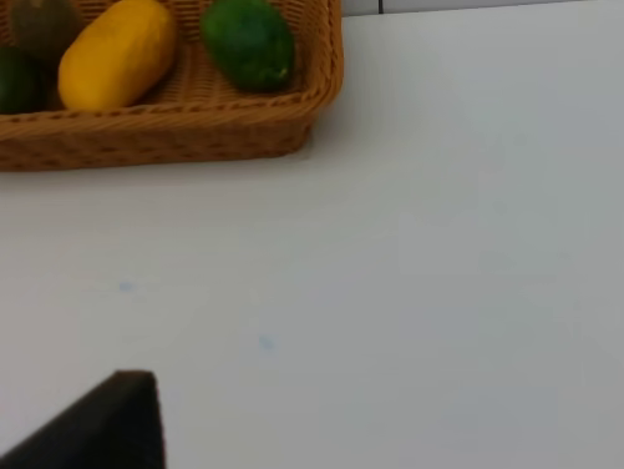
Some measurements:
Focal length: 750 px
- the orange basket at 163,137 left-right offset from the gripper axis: Left by 6.4 inches
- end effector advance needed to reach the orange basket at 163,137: 15.6 inches
